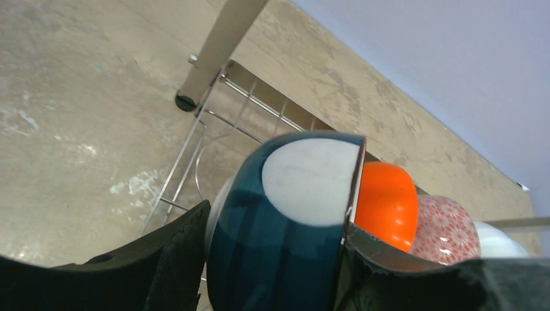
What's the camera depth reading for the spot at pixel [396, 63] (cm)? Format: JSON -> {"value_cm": 50.8}
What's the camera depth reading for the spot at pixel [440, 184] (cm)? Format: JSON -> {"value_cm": 50.6}
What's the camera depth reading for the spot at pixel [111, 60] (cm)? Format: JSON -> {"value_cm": 25.1}
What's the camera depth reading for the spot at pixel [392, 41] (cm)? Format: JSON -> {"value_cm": 47.6}
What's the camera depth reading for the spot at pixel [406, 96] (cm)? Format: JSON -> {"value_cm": 53.2}
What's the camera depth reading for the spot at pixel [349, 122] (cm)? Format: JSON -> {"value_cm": 41.2}
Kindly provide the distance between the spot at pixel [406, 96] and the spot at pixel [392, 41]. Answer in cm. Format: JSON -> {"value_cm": 11.2}
